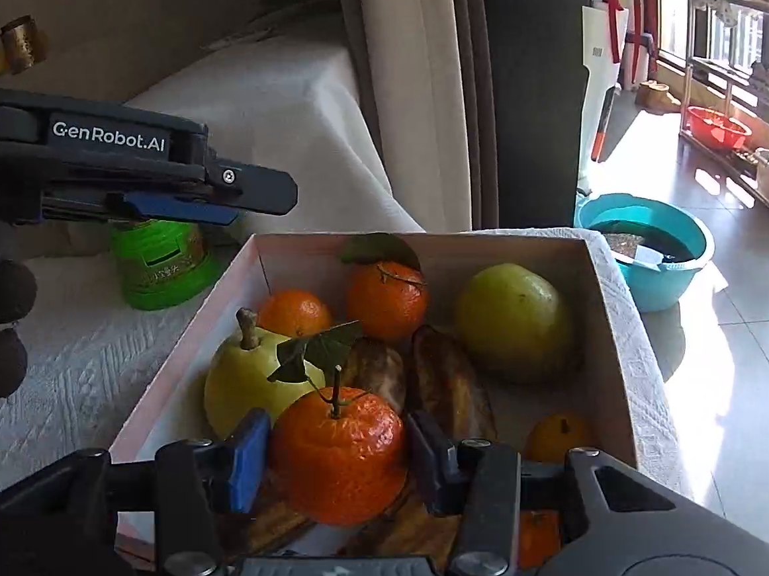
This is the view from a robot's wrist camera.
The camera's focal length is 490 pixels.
From the camera's perspective, is 'to the right of the pear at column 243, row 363' a wrong description of where the green fruit at column 512, row 318 is?
No

In a horizontally flipped copy of this image, which side of the pear would the green fruit at column 512, row 318 be on, left or right?
Left

